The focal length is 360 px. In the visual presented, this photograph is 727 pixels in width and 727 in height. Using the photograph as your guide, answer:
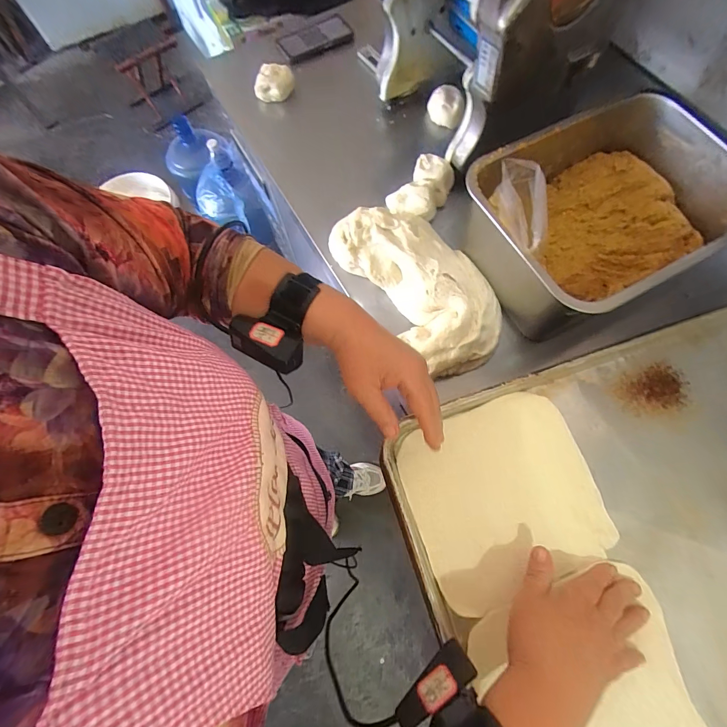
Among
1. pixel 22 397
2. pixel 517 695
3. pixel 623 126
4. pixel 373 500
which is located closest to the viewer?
pixel 22 397

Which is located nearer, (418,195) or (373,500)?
(418,195)

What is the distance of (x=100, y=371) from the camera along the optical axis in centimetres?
17.9

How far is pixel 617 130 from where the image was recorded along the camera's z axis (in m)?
0.555

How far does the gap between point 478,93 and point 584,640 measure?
0.658 meters

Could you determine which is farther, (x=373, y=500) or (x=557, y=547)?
(x=373, y=500)

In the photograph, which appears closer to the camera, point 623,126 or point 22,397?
point 22,397

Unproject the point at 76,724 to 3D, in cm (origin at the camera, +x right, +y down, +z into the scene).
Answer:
(-11.2, 14.0, 13.8)

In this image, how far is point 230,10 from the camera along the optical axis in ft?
3.041

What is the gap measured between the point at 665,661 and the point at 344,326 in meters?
0.430

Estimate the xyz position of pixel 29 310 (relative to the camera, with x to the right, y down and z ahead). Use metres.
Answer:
(-0.159, -0.025, 0.170)

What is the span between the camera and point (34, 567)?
14.1 cm

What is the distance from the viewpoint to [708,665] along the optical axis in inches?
13.10

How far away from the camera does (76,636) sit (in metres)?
0.146

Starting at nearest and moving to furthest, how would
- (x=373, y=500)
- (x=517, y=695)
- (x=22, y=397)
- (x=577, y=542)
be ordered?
(x=22, y=397), (x=517, y=695), (x=577, y=542), (x=373, y=500)

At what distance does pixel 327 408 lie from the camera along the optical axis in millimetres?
1321

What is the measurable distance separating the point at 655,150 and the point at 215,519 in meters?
0.798

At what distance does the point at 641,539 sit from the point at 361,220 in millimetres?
557

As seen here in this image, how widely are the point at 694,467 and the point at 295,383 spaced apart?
3.747 ft

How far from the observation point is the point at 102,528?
159 mm

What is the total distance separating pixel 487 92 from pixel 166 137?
6.049ft

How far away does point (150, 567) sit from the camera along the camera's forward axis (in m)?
0.175

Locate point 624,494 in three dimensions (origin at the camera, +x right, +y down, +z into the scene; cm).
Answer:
(28.1, 14.1, 38.3)
